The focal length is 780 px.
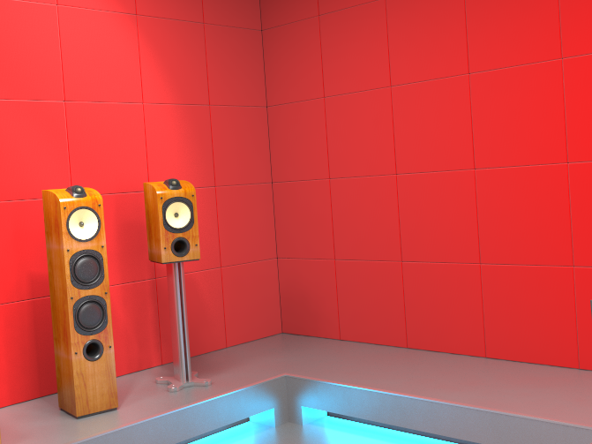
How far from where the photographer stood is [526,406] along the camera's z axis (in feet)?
10.9

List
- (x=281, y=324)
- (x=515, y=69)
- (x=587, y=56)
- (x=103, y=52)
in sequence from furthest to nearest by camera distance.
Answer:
(x=281, y=324) → (x=103, y=52) → (x=515, y=69) → (x=587, y=56)

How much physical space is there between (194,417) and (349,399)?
0.75 m

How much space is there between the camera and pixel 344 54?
15.3 ft

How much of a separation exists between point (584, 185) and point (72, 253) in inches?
94.7

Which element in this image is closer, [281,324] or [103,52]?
[103,52]

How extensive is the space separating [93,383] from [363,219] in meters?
1.89

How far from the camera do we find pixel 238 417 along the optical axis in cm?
385

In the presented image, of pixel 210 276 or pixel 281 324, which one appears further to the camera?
pixel 281 324

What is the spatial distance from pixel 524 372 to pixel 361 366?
32.5 inches

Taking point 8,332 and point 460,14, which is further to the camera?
point 460,14

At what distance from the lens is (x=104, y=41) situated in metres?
4.22

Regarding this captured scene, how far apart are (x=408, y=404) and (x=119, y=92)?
2260 mm

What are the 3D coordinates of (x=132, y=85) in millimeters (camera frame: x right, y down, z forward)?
(-917, -768, 4355)

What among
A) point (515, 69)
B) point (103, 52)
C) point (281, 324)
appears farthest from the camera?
point (281, 324)

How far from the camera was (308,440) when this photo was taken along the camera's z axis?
381 centimetres

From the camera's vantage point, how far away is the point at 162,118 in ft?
14.8

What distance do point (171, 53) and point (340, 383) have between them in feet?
7.01

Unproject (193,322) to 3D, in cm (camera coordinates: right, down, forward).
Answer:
(-61, 60, 466)

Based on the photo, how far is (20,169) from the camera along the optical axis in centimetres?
386

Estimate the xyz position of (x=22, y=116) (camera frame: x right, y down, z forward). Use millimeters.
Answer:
(-1370, -530, 3868)

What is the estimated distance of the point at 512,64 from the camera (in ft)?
12.9

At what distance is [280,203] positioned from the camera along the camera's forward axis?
5.13 meters
